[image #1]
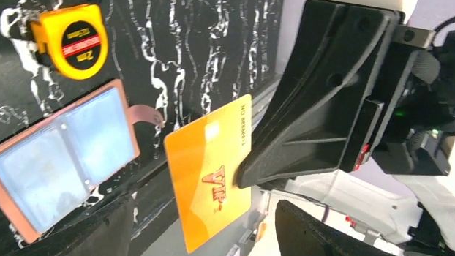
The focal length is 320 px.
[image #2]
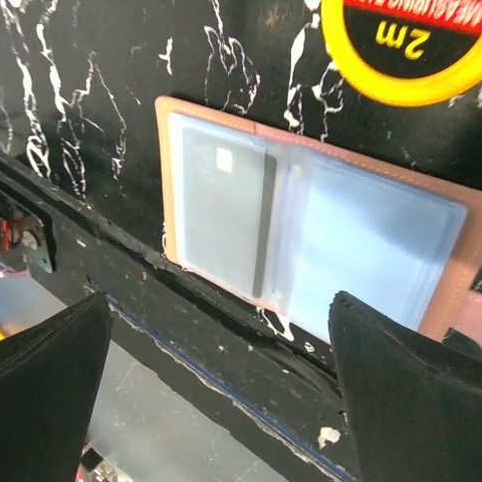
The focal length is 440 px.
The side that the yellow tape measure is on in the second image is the right.
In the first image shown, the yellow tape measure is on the left.
